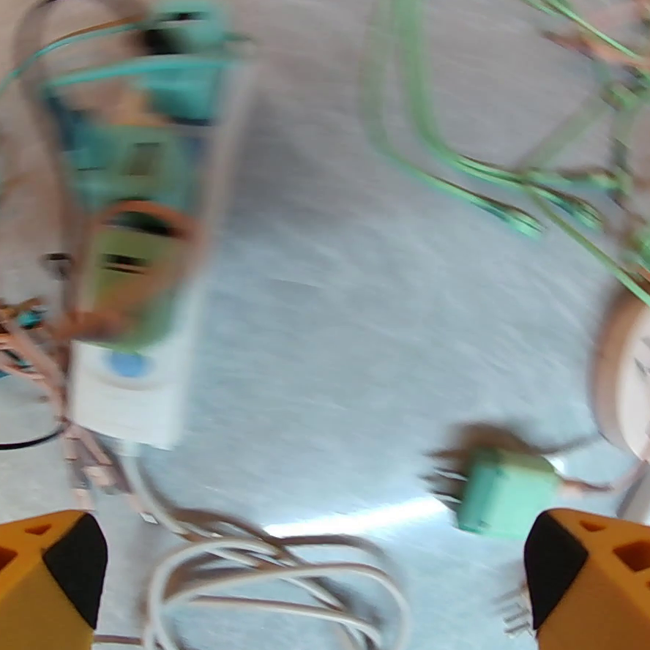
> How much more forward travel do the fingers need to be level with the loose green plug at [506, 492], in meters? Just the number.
0.074
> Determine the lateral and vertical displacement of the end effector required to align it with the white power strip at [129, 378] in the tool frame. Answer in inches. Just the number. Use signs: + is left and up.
2.5, -1.6
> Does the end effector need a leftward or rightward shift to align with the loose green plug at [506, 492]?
right
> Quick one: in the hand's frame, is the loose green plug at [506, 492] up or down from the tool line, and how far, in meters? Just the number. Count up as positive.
-0.095
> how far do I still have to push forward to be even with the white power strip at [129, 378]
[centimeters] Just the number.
10.4
